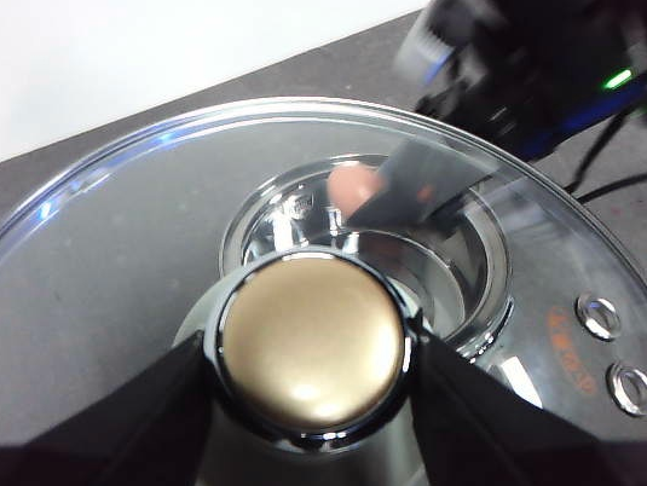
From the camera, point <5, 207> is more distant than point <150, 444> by 62.2 centimeters.
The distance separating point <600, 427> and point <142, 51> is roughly 74.6 centimeters.
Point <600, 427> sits 18.3 centimeters from the camera.
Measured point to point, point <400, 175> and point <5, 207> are 66.0 centimeters apart.
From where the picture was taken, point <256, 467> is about 11.3 centimeters away.
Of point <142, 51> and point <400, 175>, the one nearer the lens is point <400, 175>.
